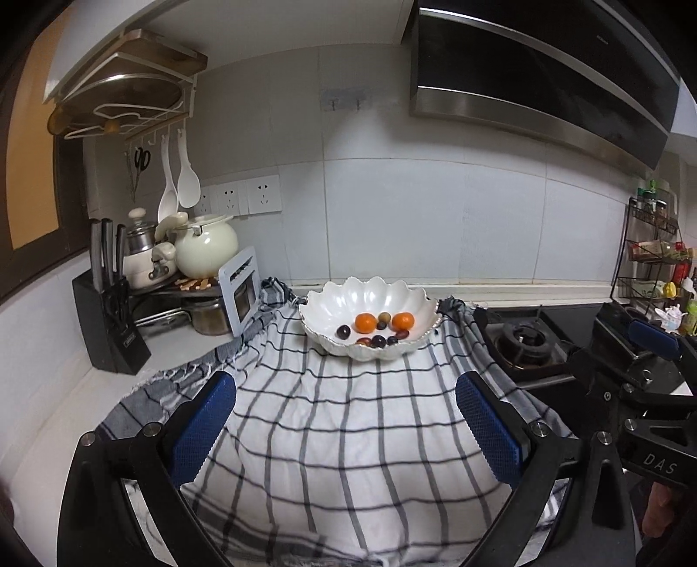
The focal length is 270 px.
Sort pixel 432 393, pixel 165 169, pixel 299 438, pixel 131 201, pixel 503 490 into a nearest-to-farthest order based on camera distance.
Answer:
pixel 503 490, pixel 299 438, pixel 432 393, pixel 165 169, pixel 131 201

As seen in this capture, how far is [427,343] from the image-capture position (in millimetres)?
518

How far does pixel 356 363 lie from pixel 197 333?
0.400m

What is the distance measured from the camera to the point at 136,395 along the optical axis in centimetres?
36.8

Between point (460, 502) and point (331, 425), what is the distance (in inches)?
8.31

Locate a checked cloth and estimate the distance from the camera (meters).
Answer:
(340, 436), 0.337 meters

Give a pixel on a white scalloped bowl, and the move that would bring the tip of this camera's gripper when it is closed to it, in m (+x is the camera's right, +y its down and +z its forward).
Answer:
[370, 297], offset (0.062, -0.033, 0.519)

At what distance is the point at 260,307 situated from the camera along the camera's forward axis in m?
0.630

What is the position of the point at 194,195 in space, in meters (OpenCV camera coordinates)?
(-0.338, -0.225, 0.499)

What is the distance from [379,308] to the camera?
63.7cm

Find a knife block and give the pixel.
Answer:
(109, 323)

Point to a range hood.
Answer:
(545, 79)

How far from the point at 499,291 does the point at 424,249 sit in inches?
10.01

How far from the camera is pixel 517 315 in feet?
1.646

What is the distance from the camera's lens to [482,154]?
521 millimetres

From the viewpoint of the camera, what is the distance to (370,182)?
1.897ft

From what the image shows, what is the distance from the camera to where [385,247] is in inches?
25.46

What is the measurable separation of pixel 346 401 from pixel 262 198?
0.495 m

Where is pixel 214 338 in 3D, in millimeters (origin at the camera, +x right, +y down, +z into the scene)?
(-304, 98, 566)

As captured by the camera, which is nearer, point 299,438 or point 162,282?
point 299,438

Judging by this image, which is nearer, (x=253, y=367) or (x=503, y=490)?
(x=503, y=490)
